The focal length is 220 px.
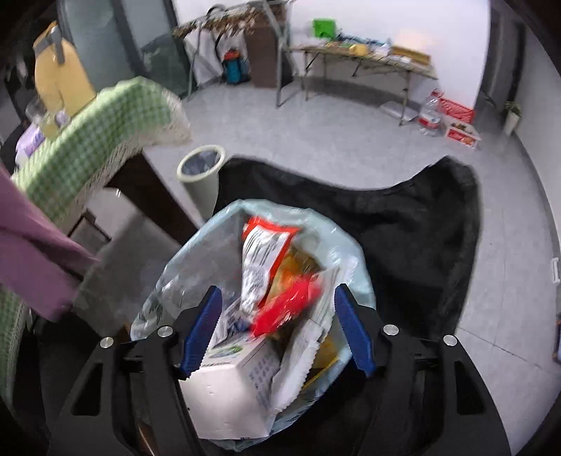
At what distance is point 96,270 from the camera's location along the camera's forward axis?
35.75 inches

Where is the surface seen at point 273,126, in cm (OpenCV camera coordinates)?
(-3.8, -74.3, 138.1)

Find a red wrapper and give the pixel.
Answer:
(286, 308)

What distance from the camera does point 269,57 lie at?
1.498 metres

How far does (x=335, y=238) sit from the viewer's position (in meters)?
0.214

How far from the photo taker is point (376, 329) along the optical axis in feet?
0.239

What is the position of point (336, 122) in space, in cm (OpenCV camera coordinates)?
(40.1, -76.6, 133.0)

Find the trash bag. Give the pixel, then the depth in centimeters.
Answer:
(196, 252), 26.7 centimeters

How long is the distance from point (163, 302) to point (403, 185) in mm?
369

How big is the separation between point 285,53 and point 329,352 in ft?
7.235

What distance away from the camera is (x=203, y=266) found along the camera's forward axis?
276mm

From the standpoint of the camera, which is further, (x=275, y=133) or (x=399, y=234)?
(x=275, y=133)

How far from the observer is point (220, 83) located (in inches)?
86.37

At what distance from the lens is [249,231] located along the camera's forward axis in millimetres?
270

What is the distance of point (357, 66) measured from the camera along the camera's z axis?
53.31 inches

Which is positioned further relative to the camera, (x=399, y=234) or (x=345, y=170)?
(x=345, y=170)

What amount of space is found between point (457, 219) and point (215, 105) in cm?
214.9

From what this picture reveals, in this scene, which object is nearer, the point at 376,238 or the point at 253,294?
the point at 253,294

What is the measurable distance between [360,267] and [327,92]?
1.976 meters
